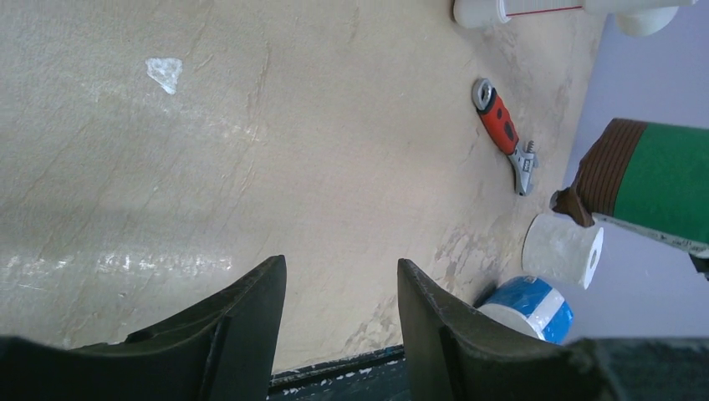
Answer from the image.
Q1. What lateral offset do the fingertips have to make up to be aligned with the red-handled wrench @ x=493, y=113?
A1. 0.163 m to the right

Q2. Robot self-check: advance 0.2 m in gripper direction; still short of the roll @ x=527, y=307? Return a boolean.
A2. False

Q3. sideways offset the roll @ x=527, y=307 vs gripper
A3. 0.232 m to the right

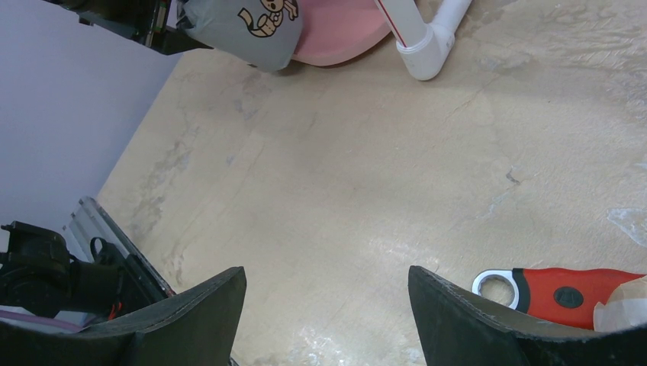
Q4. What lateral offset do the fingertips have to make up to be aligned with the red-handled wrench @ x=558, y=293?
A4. 0.141 m to the right

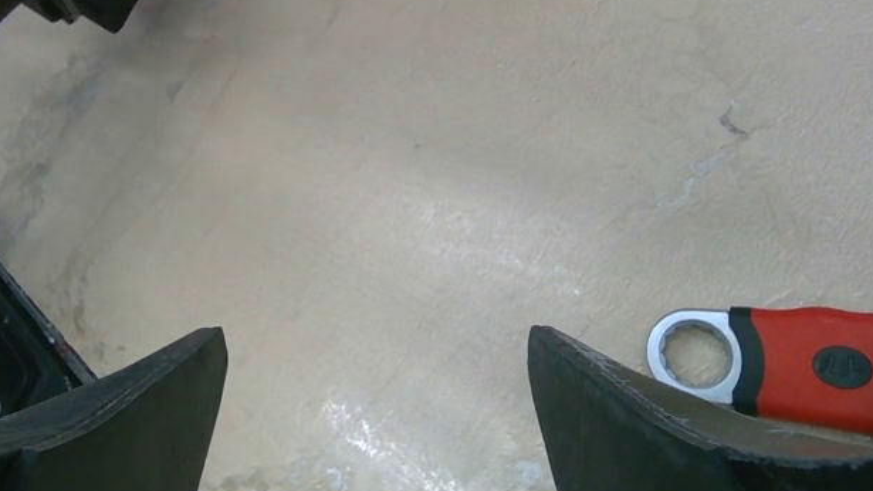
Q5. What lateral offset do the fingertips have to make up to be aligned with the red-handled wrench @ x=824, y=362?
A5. 0.135 m to the right

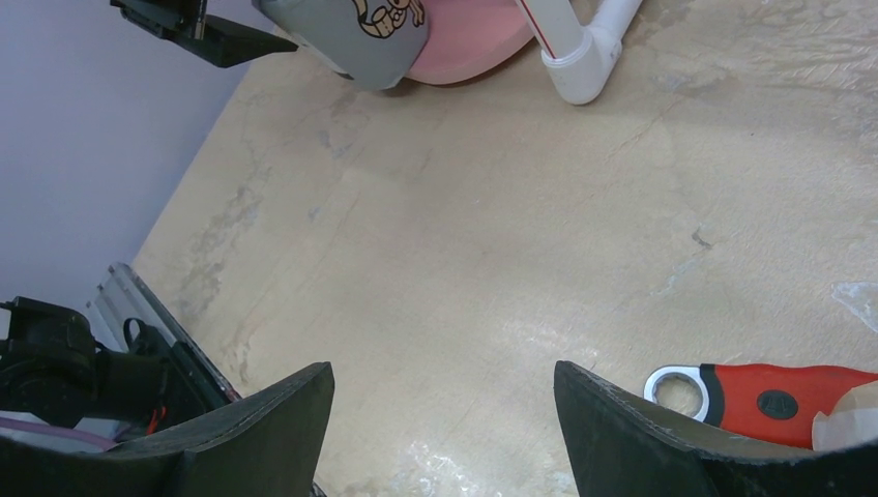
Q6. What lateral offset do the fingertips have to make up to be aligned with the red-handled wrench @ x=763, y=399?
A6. 0.142 m to the right

